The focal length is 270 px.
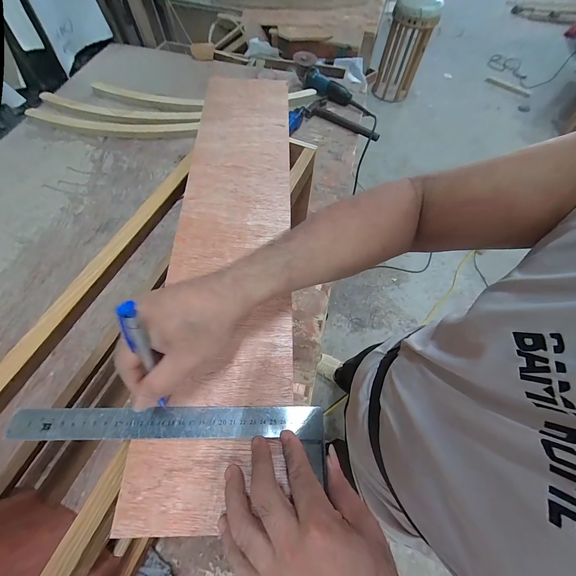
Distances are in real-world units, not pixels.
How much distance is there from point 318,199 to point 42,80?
1.196 meters

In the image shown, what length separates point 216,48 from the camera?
1.199 meters

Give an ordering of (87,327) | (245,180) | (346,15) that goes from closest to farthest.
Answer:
(245,180) → (87,327) → (346,15)

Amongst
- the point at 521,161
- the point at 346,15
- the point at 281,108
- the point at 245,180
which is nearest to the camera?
the point at 521,161

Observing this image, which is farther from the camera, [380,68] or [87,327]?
[380,68]

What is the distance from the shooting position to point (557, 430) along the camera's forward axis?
0.165 m

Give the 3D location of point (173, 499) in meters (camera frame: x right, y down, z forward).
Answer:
(-0.103, 0.191, 0.242)

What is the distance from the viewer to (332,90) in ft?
3.445

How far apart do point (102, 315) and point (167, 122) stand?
0.680 metres

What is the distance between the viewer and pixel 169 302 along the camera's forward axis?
0.213m

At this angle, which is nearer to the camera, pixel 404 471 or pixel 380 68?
pixel 404 471

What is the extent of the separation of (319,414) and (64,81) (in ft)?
4.928

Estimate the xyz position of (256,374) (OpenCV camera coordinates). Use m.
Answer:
(-0.034, 0.094, 0.292)

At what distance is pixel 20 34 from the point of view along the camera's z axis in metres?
0.834

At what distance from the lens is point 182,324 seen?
0.209 meters

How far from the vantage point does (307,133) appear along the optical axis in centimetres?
98.3

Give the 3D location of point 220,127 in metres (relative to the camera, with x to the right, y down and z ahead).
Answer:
(-0.116, -0.276, 0.463)

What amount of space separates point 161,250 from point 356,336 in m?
1.048

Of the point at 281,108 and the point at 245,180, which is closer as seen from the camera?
the point at 245,180

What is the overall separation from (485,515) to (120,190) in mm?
1011

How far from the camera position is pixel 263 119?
1.550 ft

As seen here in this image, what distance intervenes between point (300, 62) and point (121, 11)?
88.6 centimetres

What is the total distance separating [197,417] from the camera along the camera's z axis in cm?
27.0
